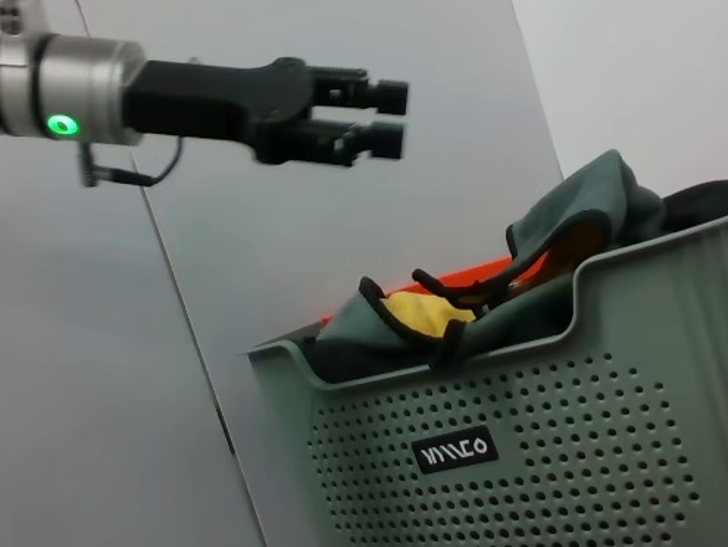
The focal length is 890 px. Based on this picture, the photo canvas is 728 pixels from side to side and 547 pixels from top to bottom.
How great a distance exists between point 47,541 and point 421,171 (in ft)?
1.459

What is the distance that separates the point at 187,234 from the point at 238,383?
0.129 meters

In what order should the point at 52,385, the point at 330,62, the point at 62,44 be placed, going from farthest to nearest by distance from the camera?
the point at 330,62, the point at 52,385, the point at 62,44

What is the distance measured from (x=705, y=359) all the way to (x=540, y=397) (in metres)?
0.090

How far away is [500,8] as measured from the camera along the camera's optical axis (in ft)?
2.967

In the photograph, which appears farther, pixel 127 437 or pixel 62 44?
pixel 127 437

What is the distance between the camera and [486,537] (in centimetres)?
54.0

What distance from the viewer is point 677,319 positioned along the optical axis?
461mm

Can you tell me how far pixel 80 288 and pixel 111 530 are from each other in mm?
189

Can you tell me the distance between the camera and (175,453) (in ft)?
2.316

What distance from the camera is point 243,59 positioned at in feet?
2.513

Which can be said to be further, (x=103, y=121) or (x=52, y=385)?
(x=52, y=385)

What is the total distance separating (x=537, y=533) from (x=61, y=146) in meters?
0.457

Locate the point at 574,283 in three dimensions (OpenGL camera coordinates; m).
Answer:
(0.111, -0.005, -0.473)

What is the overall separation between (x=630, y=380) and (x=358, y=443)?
179 mm

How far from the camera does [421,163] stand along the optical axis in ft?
2.711

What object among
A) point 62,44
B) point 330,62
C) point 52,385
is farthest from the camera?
point 330,62

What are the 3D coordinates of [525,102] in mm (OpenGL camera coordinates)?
(161, 171, -902)

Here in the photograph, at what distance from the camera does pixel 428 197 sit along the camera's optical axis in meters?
0.824

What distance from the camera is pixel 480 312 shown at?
0.613 meters

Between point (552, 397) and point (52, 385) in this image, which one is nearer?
point (552, 397)

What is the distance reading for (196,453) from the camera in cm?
71.2

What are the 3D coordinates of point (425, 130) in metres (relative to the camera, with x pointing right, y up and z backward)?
(0.057, 0.133, -0.835)
